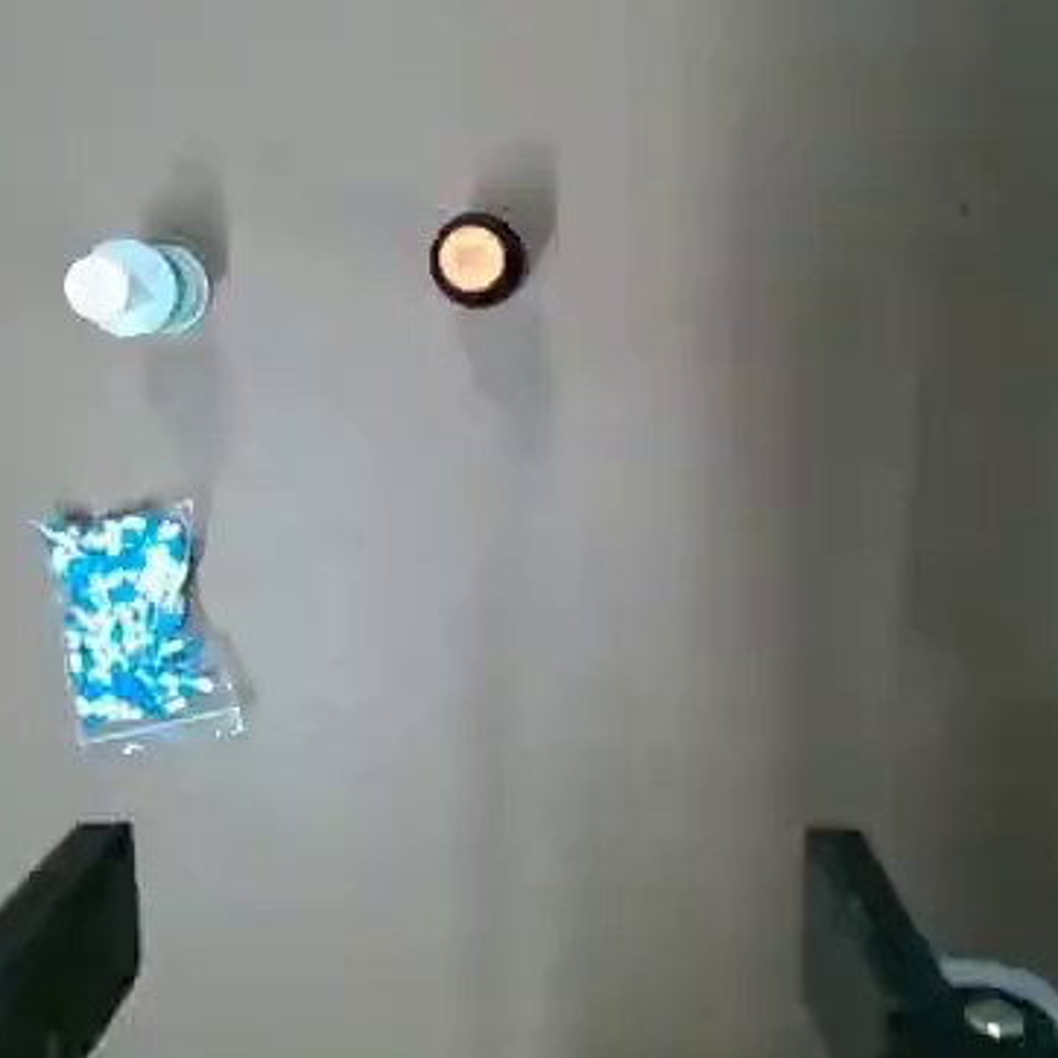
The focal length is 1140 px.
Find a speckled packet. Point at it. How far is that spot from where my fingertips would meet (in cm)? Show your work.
Where the fingertips would meet: pixel (477, 846), depth ≈ 15.6 cm
Speckled packet: pixel (144, 664), depth ≈ 63.0 cm
Ahead = object depth − fingertip depth = 63.0 − 15.6 = 47.4 cm
Right of the fingertips ≈ -21.0 cm
Down from the fingertips ≈ 5.3 cm
Distance = √(ahead² + right² + down²) = √(47.4² + (-21.0)² + 5.3²) = 52.1 cm
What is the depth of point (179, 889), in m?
0.656
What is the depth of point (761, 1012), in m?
0.659
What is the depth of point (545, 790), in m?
0.641
